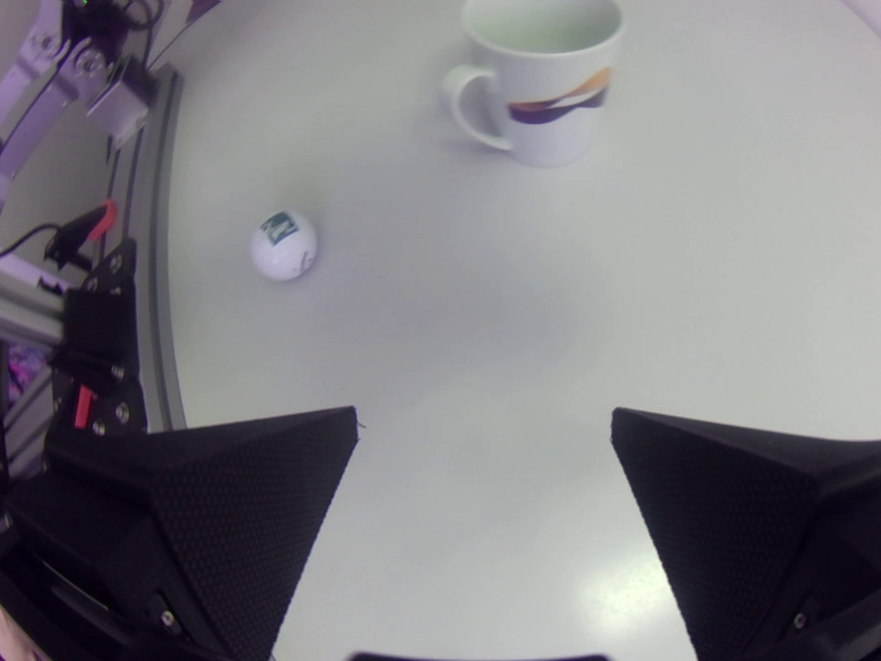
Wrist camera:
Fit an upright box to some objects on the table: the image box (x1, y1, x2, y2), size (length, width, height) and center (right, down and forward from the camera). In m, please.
1. white golf ball: [251, 211, 318, 281]; [0.040, 0.030, 0.042]; [-0.091, -0.046, 0.244] m

